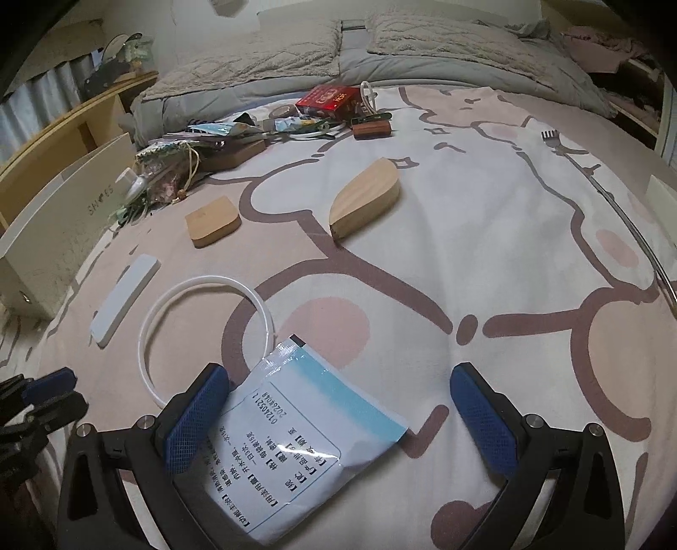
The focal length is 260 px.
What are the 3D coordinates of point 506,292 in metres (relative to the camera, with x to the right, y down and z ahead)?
(0.085, 0.001, 0.114)

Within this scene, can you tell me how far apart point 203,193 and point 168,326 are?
0.571ft

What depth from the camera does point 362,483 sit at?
0.241ft

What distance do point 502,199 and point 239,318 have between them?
19.4 centimetres

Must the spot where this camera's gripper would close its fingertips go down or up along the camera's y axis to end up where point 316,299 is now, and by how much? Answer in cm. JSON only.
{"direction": "up", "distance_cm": 3.2}

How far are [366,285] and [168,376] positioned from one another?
0.12 m

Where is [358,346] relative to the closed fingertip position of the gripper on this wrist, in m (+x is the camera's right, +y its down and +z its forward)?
(0.007, -0.013, -0.019)

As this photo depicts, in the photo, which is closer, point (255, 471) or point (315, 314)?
point (255, 471)

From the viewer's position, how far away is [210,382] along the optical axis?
0.09 metres

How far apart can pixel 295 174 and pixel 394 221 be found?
0.392ft

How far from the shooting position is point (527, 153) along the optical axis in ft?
0.68

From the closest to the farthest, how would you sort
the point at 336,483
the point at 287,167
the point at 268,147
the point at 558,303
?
1. the point at 336,483
2. the point at 558,303
3. the point at 287,167
4. the point at 268,147

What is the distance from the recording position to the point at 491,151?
0.695 ft

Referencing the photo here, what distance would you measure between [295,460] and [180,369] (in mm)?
77

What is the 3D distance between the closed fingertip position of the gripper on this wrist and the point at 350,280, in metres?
0.04

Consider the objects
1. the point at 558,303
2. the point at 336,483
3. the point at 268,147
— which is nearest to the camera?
the point at 336,483

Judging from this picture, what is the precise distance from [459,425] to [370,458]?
0.116 feet

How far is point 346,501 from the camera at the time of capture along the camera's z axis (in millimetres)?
69

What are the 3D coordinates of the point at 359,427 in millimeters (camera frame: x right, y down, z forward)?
(7, 49, 85)

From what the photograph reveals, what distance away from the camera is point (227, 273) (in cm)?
15.1

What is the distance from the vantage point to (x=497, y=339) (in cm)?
10.0

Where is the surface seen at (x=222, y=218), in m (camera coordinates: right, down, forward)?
(-0.089, -0.055, 0.178)

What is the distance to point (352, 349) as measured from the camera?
0.11m

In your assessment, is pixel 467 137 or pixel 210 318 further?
pixel 467 137

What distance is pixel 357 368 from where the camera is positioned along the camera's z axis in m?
0.10

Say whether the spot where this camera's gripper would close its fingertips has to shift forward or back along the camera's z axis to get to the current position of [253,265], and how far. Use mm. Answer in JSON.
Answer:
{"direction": "forward", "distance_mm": 22}

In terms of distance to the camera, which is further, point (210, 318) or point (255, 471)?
point (210, 318)
